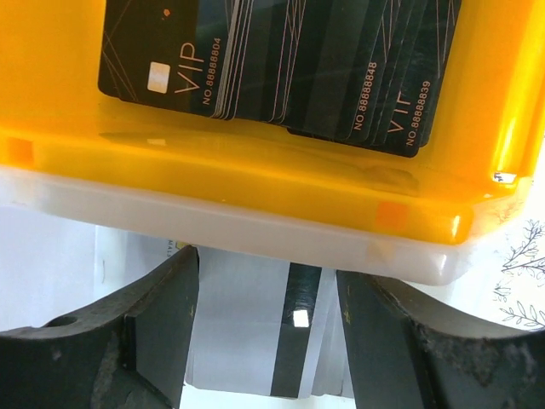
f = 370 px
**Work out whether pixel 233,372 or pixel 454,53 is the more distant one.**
Pixel 233,372.

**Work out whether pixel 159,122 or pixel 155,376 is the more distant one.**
Pixel 159,122.

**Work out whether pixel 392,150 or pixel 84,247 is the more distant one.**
Pixel 84,247.

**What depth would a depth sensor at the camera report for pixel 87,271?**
Approx. 175 mm.

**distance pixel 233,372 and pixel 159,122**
Approx. 127 mm.

